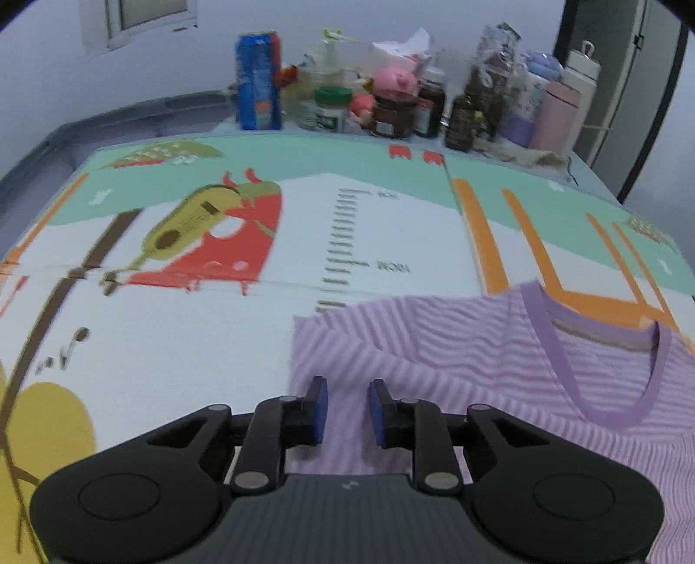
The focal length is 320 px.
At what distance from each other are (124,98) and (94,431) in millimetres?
1486

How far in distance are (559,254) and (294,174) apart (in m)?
0.31

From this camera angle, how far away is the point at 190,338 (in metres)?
0.20

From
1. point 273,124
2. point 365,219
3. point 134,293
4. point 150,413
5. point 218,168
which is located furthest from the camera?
point 273,124

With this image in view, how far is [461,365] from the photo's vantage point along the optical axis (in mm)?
186

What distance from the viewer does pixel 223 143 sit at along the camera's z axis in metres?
0.40

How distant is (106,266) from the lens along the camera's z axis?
244mm

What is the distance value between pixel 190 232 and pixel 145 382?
160 mm

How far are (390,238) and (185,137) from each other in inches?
15.17

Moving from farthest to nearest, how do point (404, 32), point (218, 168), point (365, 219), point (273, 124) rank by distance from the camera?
point (404, 32) > point (273, 124) > point (218, 168) > point (365, 219)

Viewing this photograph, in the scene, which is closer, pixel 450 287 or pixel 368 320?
pixel 368 320

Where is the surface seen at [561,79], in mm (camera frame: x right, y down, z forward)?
(405, -430, 404)

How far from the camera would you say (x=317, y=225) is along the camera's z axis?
0.29m

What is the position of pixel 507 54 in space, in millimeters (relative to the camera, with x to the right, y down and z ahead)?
(305, -482, 431)

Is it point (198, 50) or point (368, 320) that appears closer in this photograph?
point (368, 320)

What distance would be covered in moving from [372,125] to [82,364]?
0.46 m

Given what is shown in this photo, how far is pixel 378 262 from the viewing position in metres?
0.27

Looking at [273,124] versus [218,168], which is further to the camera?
[273,124]

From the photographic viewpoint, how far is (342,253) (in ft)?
0.89

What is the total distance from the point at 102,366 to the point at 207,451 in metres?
0.17

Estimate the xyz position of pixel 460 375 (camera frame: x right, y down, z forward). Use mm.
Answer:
(66, 42, 182)

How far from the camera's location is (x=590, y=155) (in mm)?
1338

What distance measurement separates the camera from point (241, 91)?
37.4 cm
